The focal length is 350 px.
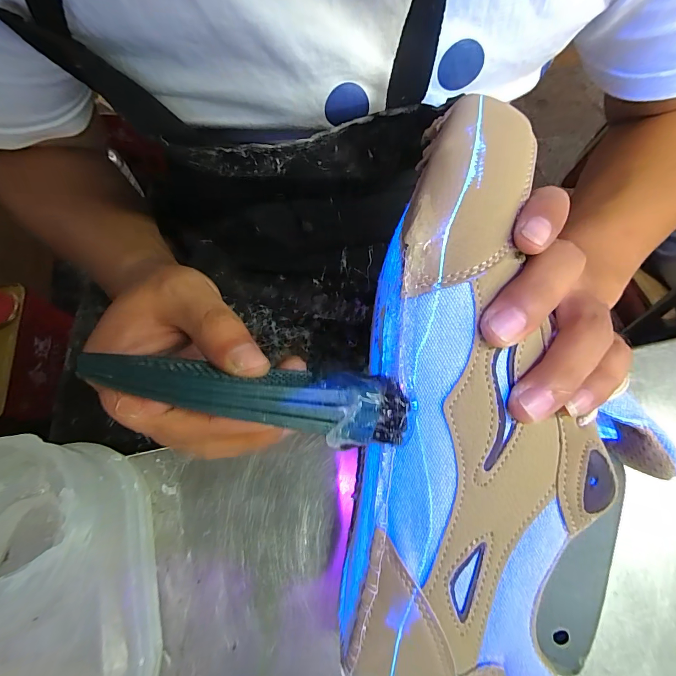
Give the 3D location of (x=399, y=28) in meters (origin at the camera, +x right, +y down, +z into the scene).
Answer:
(0.031, -0.156, 0.176)

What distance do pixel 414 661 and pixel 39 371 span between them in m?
0.657

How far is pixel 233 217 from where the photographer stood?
0.327 meters

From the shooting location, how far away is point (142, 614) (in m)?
0.189

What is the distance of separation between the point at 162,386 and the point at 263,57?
0.550 feet

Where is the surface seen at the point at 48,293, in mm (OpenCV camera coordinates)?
(-664, -102, 798)

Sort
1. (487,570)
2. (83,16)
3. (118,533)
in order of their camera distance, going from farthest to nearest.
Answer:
1. (118,533)
2. (83,16)
3. (487,570)

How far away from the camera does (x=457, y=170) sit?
14.6cm

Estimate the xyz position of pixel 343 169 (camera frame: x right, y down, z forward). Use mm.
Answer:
(4, -115, 239)

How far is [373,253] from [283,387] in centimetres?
21.5

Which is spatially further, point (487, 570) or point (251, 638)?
point (251, 638)

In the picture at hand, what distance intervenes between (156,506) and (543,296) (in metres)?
0.250

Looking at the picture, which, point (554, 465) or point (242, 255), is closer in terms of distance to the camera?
point (554, 465)

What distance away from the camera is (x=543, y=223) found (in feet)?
0.447

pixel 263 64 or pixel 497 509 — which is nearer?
pixel 497 509

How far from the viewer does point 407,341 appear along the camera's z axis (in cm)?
15.3

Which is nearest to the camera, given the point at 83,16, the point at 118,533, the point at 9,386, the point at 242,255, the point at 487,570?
the point at 487,570

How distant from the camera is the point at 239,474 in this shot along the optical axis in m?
0.234

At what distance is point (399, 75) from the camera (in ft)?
0.564

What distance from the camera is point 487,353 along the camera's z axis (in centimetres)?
14.3

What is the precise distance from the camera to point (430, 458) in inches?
5.80

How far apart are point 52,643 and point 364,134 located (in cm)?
30.0

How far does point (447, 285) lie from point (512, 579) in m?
0.125
